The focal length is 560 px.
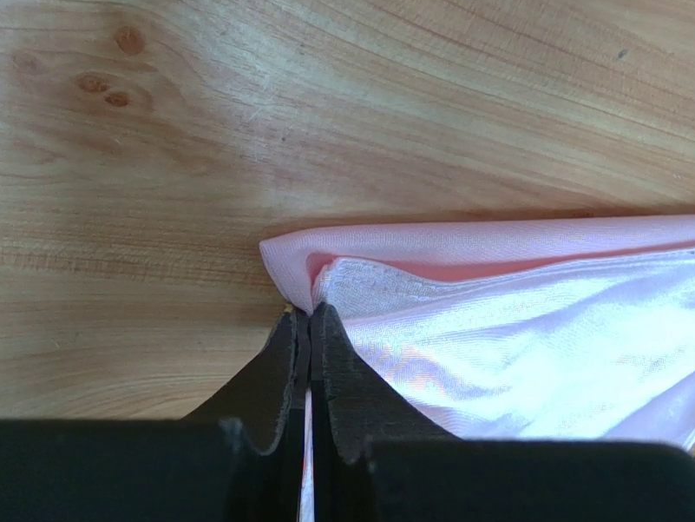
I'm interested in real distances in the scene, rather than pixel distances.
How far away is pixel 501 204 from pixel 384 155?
0.142 feet

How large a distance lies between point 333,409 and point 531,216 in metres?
0.11

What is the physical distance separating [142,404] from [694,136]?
0.18 metres

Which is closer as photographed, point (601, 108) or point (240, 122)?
point (240, 122)

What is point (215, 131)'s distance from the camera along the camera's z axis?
11.6 centimetres

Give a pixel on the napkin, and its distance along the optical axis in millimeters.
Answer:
(557,333), 200 millimeters

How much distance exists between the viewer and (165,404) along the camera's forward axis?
151 millimetres

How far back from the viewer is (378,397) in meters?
0.09

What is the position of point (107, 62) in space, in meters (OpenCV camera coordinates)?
(-0.045, -0.037, 0.101)

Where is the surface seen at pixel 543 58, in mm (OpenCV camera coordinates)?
(48, -50, 141)

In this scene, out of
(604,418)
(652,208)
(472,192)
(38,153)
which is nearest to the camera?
(38,153)

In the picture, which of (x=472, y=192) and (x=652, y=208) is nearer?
(x=472, y=192)

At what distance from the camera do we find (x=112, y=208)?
0.12 m

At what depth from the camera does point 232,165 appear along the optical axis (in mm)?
122

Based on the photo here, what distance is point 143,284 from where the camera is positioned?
5.06 inches

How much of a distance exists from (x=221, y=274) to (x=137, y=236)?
23 millimetres

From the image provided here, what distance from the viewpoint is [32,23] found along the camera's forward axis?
0.09m

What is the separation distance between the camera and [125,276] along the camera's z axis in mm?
126
